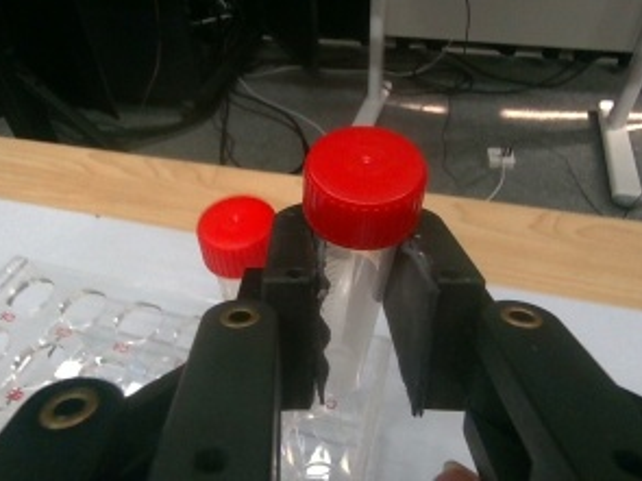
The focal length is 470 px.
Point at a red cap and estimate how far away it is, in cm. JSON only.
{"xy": [366, 173], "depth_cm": 6.6}
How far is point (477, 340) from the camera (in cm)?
7.2
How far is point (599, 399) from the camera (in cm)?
5.4
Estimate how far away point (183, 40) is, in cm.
143.8
